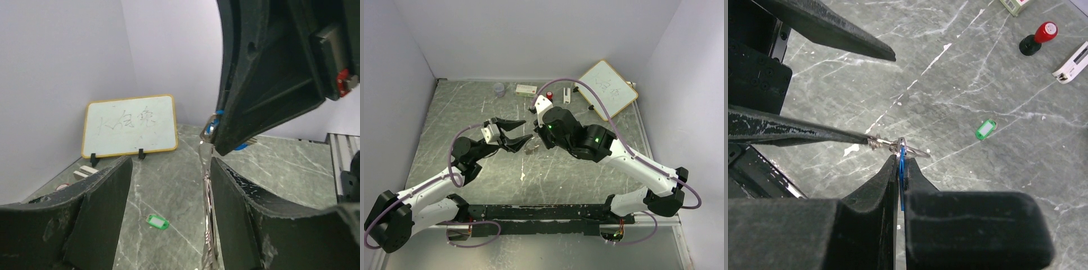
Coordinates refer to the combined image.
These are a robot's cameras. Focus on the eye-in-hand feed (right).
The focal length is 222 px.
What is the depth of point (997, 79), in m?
0.480
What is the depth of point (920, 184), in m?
0.093
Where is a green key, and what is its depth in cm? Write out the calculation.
Location: (985, 129)
Opposite edges: (976, 138), (994, 120)
Apparent size = sqrt((994 - 976)^2 + (138 - 120)^2) = 25 px
Actual size ≈ 5.1 cm
Distance from the camera = focal length * actual size / apparent size = 222 * 5.1 / 25 = 45.3 cm
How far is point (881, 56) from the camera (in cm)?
14.7
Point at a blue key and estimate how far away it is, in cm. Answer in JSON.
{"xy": [902, 169], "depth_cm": 11.7}
